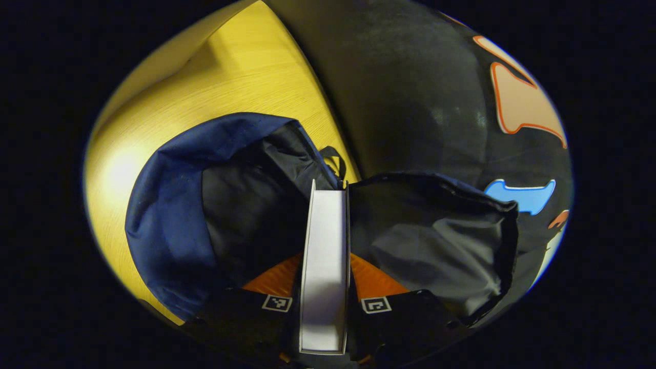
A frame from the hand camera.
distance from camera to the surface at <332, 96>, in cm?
30.1 centimeters.
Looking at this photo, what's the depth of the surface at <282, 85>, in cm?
Maybe 21.5 centimeters.
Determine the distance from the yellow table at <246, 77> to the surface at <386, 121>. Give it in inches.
They're about 10.1 inches apart.
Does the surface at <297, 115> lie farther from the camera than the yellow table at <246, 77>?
Yes
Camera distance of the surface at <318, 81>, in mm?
The camera is 287 millimeters from the surface at <318, 81>.
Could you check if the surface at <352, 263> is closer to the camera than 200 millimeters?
Yes
